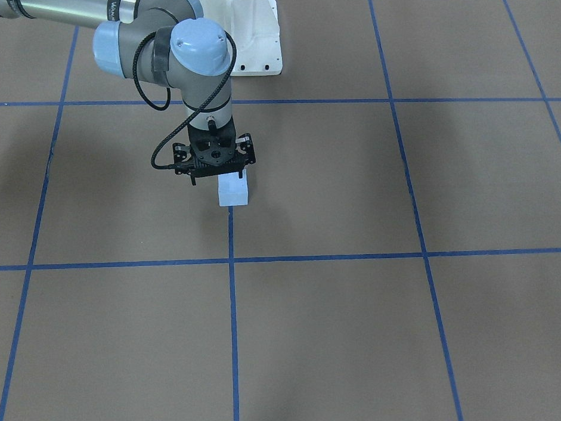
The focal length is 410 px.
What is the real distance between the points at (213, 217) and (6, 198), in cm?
44.0
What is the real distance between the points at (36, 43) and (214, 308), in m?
0.817
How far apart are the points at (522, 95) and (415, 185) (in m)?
0.427
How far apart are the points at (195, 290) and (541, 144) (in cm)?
88.7
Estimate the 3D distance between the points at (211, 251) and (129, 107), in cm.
41.4
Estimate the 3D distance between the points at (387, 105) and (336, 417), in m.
0.708
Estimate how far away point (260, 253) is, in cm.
84.0
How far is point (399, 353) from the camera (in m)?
0.774
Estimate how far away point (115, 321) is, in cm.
77.7
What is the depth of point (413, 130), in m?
0.990
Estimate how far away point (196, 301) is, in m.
0.798
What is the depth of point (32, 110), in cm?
96.5
